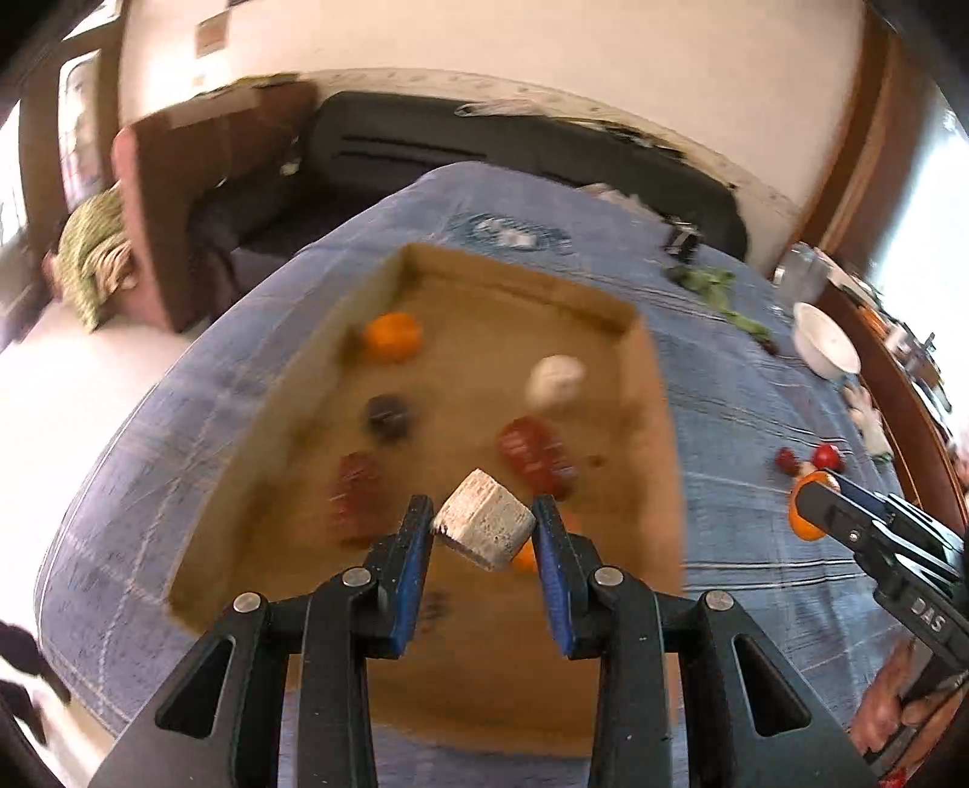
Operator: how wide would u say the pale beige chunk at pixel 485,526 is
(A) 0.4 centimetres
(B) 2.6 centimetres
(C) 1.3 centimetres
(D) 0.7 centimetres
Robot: (B)
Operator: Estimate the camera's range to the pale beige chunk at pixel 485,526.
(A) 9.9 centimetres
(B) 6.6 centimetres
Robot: (A)
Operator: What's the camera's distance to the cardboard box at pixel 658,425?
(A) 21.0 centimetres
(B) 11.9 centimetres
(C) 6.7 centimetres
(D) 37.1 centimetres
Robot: (A)
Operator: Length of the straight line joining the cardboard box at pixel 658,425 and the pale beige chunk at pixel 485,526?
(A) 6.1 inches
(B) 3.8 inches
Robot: (A)
